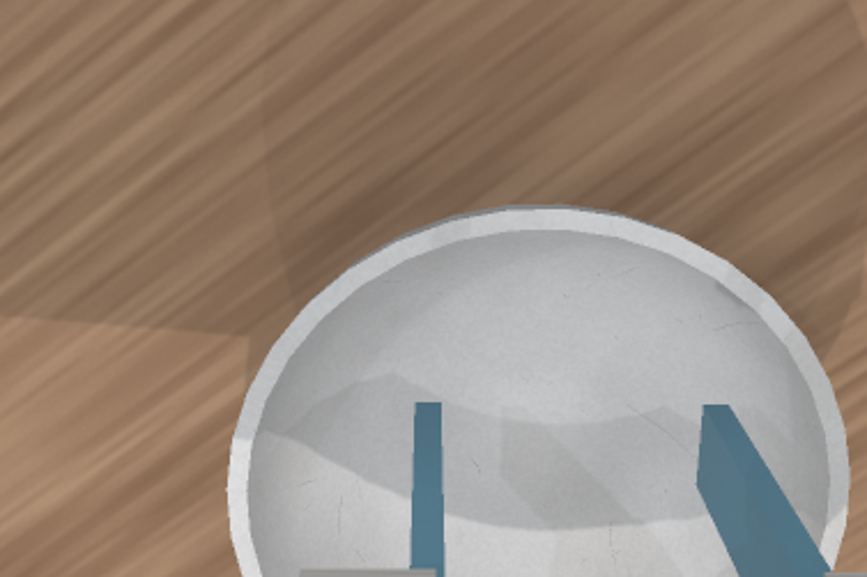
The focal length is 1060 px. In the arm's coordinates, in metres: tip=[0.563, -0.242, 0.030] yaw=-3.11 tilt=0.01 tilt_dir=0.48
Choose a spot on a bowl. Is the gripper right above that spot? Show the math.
Bowl: at (527, 421)
Spot straight below the gripper: (548, 353)
Gap right in the image ≈ -0.002 m
Gap up in the image ≈ -0.013 m
Image right, in the arm's axes = (cos(yaw), sin(yaw)) = (cos(-3.11), sin(-3.11)) = (-1.000, -0.032)
Image up, in the arm's axes = (-sin(yaw), cos(yaw)) = (0.032, -1.000)
Move = gap right * image right + gap up * image up = -0.002 * (-1.000, -0.032) + (-0.013) * (0.032, -1.000) = (0.002, 0.013) m
Goal = tip + move = (0.563, -0.242) + (0.002, 0.013) = (0.565, -0.229) m
Length of the move = sqrt(0.002^2 + 0.013^2) = 0.013 m
Lined up (within 0.02 m)? 0.013 < 0.02, so yes
